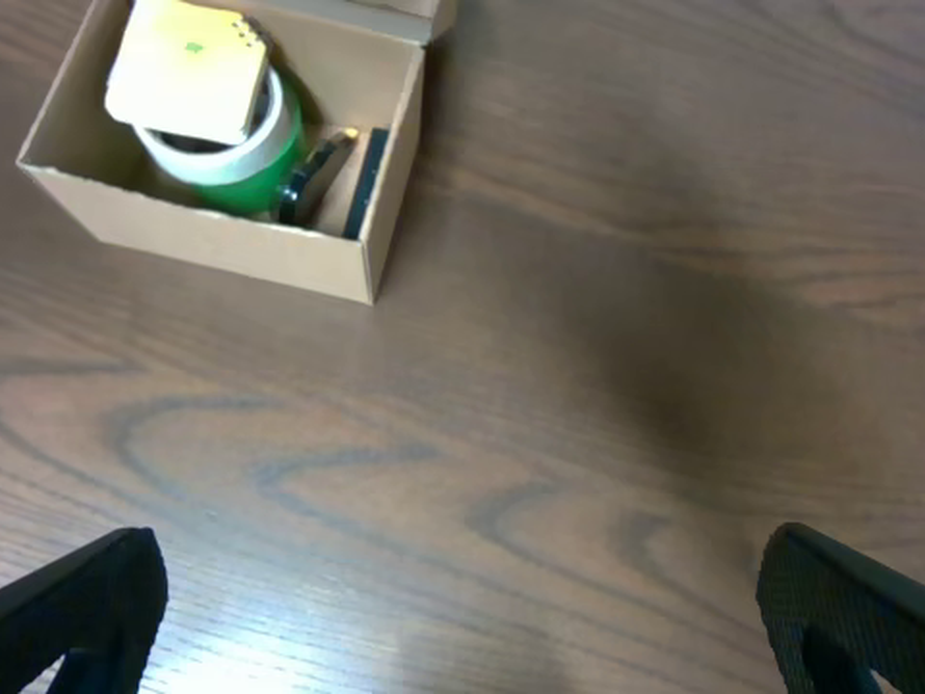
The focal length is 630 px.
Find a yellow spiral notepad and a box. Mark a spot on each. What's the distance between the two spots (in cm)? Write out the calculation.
Yellow spiral notepad: pixel (184, 87), depth: about 35.6 cm
Box: pixel (345, 41), depth: about 37.8 cm
Offset in the image plane: about 9.6 cm
Depth offset = 37.8 - 35.6 = 2.2 cm
Total distance = sqrt(offset in the image plane^2 + depth offset^2) = sqrt(9.6^2 + 2.2^2) = 9.8 cm
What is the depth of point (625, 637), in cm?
38.1
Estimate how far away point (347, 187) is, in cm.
44.5
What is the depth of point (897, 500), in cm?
42.0
